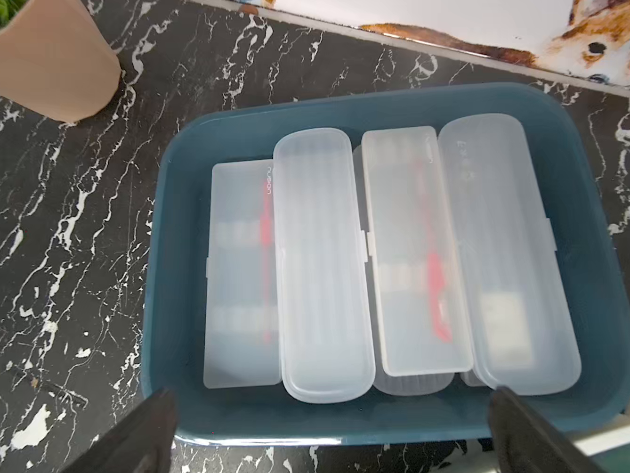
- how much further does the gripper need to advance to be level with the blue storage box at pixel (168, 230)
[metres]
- Roughly 0.174 m
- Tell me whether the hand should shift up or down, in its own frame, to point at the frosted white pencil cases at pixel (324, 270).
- Down
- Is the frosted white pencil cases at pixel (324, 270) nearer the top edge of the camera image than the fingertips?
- Yes
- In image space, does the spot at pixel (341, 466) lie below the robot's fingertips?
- Yes
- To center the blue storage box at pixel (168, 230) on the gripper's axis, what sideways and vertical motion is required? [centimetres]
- 14.1 cm left, 3.7 cm down
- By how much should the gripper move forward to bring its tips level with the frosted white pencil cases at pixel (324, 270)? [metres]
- Roughly 0.162 m
